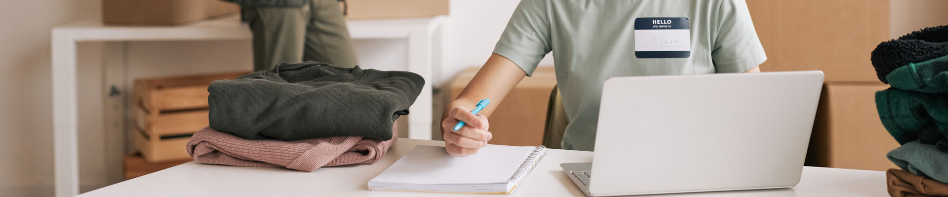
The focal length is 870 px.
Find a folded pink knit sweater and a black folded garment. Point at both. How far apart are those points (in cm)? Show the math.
Folded pink knit sweater: pixel (286, 149), depth ≈ 132.7 cm
Black folded garment: pixel (312, 101), depth ≈ 136.4 cm
Gap across the image ≈ 8.1 cm
Depth gap = 136.4 - 132.7 = 3.7 cm
Straight-line distance = sqrt(gap across the image^2 + depth gap^2) = sqrt(8.1^2 + 3.7^2) = 8.9 cm
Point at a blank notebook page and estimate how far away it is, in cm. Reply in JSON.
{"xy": [456, 168], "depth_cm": 128.8}
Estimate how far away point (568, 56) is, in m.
1.837
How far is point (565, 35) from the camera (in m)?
1.822
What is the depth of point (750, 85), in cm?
111.4
